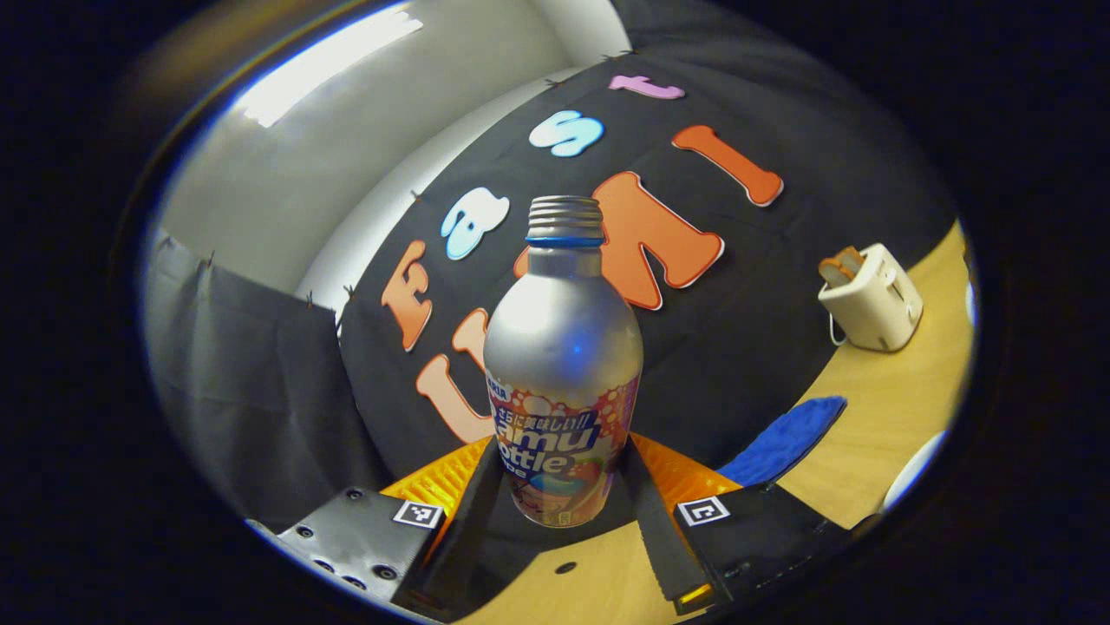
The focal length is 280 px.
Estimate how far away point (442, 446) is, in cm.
56.8
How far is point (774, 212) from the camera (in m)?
0.42
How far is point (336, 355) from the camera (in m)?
0.81
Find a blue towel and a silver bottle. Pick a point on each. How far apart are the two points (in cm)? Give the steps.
Blue towel: at (765, 461), depth ≈ 28.5 cm
Silver bottle: at (564, 344), depth ≈ 8.1 cm
Gap across the image ≈ 41.8 cm
Depth gap = 28.5 - 8.1 = 20.4 cm
Straight-line distance = √(gap across the image² + depth gap²) = √(41.8² + 20.4²) = 46.5 cm
